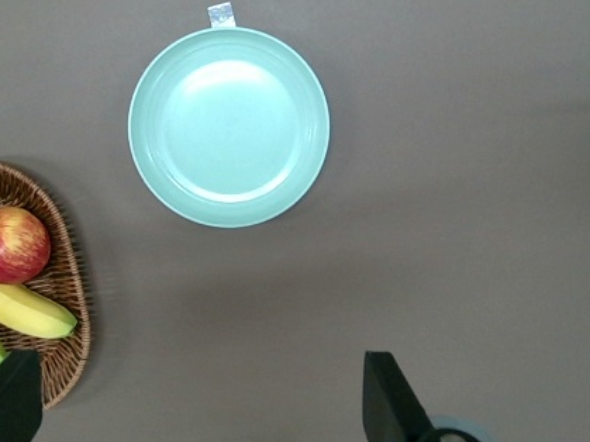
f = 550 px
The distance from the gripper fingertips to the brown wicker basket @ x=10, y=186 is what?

44.5 centimetres

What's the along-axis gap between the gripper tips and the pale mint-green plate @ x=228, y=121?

39.6 centimetres

